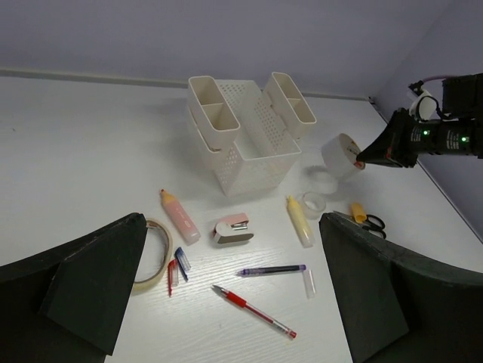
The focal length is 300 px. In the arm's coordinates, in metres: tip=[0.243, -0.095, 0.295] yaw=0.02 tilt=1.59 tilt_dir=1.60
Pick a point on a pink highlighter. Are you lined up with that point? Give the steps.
Pink highlighter: at (178, 215)
Where the gripper would land if it went straight down: (165, 342)
Error right in the picture ≈ -0.011 m, ignoring height (the point only appears right of the landing spot because of the viewpoint)
Error up in the picture ≈ 0.174 m
Picture right, in the arm's axes = (cos(yaw), sin(yaw)) = (cos(0.02), sin(0.02)) = (1.000, 0.020)
Picture up, in the arm's axes = (-sin(yaw), cos(yaw)) = (-0.020, 1.000)
Move = error right × picture right + error up × picture up = -0.011 × (1.000, 0.020) + 0.174 × (-0.020, 1.000) = (-0.014, 0.174) m
Goal = tip + move = (0.243, -0.095) + (-0.014, 0.174) = (0.229, 0.079) m
Length of the move = √((-0.014)² + 0.174²) = 0.175 m
Lined up (within 0.02 m)? 0.175 ≥ 0.02, so no
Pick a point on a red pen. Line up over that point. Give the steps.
Red pen: at (229, 295)
Where the gripper would land if it went straight down: (165, 342)
Error right in the picture ≈ 0.076 m
Error up in the picture ≈ 0.064 m
Picture right, in the arm's axes = (cos(yaw), sin(yaw)) = (cos(0.02), sin(0.02)) = (1.000, 0.020)
Picture up, in the arm's axes = (-sin(yaw), cos(yaw)) = (-0.020, 1.000)
Move = error right × picture right + error up × picture up = 0.076 × (1.000, 0.020) + 0.064 × (-0.020, 1.000) = (0.075, 0.066) m
Goal = tip + move = (0.243, -0.095) + (0.075, 0.066) = (0.318, -0.029) m
Length of the move = √(0.075² + 0.066²) = 0.100 m
Lined up before moving (within 0.02 m)? 0.100 ≥ 0.02, so no
